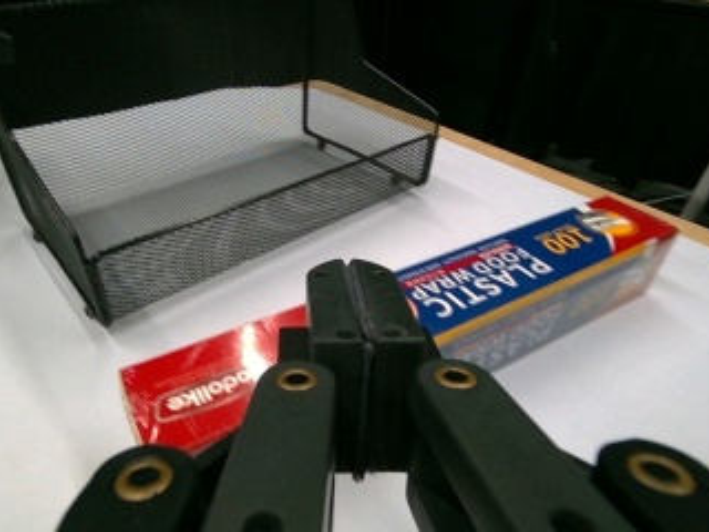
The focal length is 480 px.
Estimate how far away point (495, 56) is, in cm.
151.2
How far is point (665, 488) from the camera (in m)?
0.051
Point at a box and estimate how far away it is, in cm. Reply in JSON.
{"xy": [506, 293], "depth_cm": 25.3}
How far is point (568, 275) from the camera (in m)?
0.266
